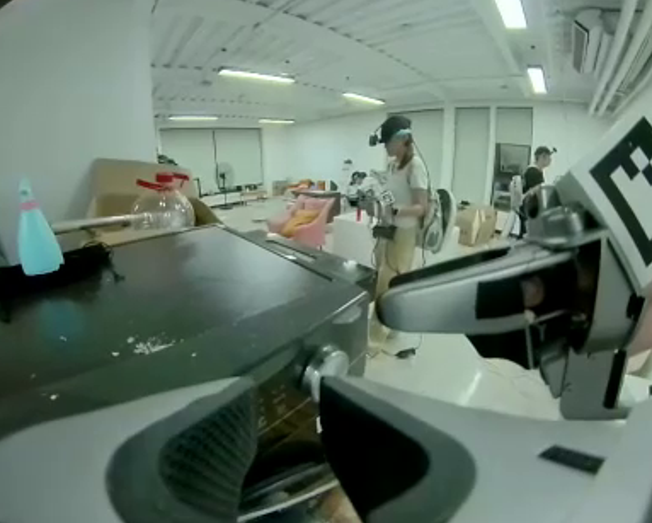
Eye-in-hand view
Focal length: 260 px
what is distance of the surface at x=329, y=94 to the camera
A: 15 feet
B: 53 feet
C: 28 feet
D: 100 feet
Answer: A: 15 feet
Find the distance between the dial near x=327, y=367 and the camera. (Unit: feet) A rough figure will do.
Answer: 1 foot.
Now find how far the surface at x=208, y=350 is from the surface at x=70, y=218.
A: 5 feet
B: 2 feet
Answer: A: 5 feet
State how much farther from the camera the surface at x=315, y=19 is than the surface at x=208, y=350.
A: 3 feet
B: 6 feet
Answer: B: 6 feet
